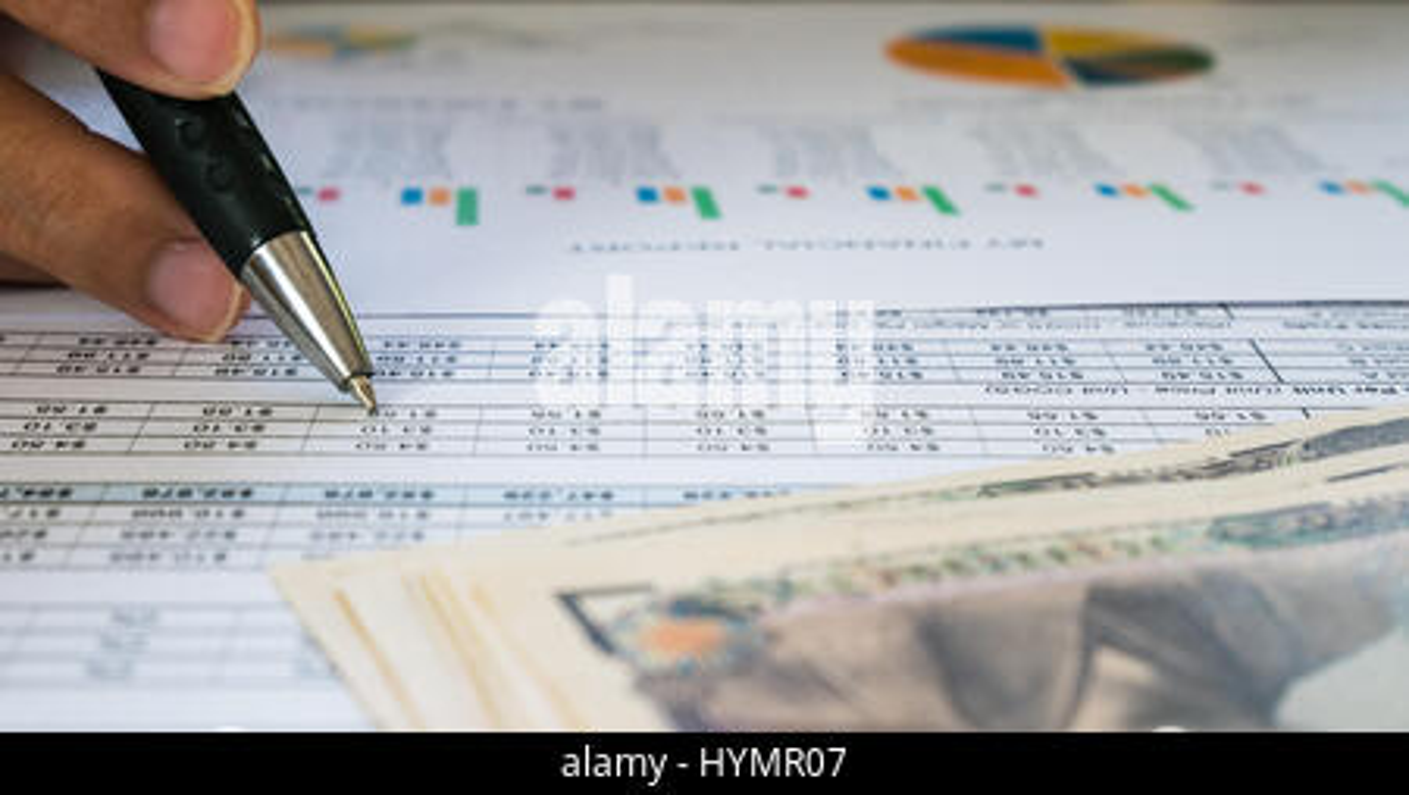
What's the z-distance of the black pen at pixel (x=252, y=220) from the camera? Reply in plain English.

24.1 cm from the camera.

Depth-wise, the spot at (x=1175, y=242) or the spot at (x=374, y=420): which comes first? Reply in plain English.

The spot at (x=374, y=420) is nearer.

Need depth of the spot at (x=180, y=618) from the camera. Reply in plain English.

It's about 21.5 cm away.

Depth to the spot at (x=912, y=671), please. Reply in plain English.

About 21.1 cm from the camera.

